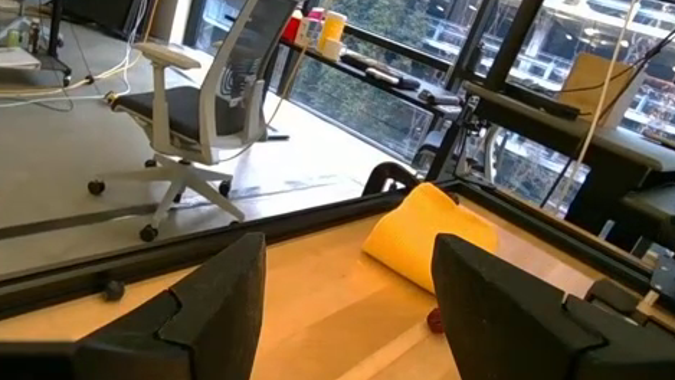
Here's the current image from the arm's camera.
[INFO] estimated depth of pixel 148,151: 8.2 ft.
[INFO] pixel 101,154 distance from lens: 7.5 ft.
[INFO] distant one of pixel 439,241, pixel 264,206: Pixel 264,206.
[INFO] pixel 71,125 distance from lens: 8.1 ft.
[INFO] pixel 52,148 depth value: 7.1 ft.
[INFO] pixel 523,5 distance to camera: 3.6 ft.
